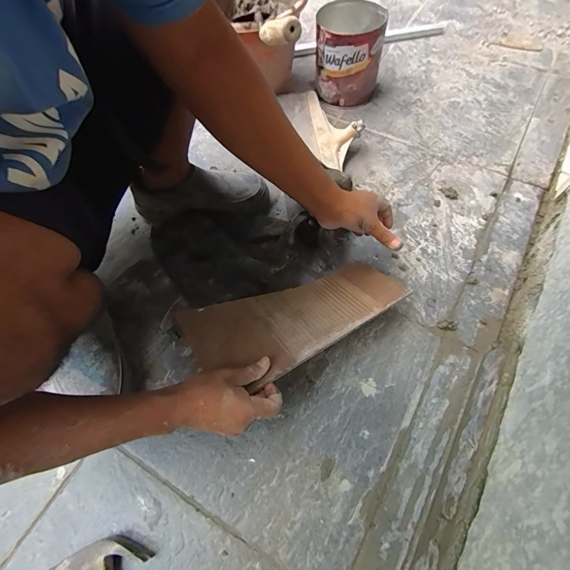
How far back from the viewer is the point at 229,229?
642mm

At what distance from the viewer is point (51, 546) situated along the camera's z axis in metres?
0.44

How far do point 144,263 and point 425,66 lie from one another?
2.857 ft

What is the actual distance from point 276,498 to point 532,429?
1.075 feet

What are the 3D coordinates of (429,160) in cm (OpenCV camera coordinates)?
(31.9, -27.3, 71.2)

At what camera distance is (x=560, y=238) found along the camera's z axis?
1.529 feet

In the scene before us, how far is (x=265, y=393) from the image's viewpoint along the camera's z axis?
406mm

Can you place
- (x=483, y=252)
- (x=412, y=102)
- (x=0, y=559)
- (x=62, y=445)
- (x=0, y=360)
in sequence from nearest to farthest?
(x=0, y=360) → (x=62, y=445) → (x=0, y=559) → (x=483, y=252) → (x=412, y=102)

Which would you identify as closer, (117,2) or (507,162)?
(117,2)

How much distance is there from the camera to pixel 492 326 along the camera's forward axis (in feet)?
1.75

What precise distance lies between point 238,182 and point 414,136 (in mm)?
429

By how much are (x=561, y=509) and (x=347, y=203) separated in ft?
1.22

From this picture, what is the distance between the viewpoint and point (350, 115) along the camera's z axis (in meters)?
0.80

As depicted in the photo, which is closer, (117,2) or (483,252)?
(117,2)

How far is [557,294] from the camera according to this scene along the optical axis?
40.0cm

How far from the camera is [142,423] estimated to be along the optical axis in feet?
1.13

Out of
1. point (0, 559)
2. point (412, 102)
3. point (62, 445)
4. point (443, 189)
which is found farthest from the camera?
point (412, 102)

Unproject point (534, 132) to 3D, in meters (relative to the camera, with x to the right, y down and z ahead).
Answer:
(0.571, -0.348, 0.735)

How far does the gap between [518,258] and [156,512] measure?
72.5 centimetres

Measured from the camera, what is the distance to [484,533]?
0.990 feet

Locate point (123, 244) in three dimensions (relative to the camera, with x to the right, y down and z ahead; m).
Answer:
(-0.325, -0.081, 0.670)

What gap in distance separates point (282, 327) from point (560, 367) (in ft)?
1.07

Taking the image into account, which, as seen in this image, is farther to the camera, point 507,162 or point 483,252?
point 507,162
